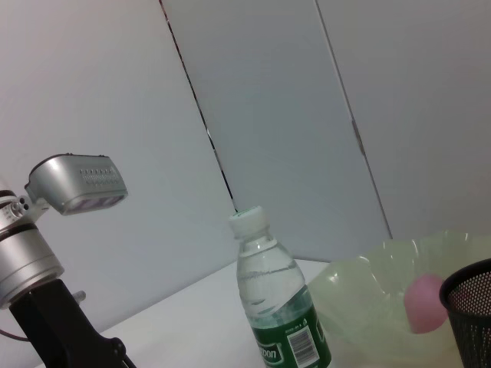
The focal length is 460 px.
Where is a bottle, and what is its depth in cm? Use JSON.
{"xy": [280, 307], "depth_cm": 39.4}
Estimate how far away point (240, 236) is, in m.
0.40
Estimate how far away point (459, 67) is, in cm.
45.2
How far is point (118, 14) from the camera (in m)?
0.86
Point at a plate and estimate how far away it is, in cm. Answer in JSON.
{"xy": [367, 290], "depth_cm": 53.4}
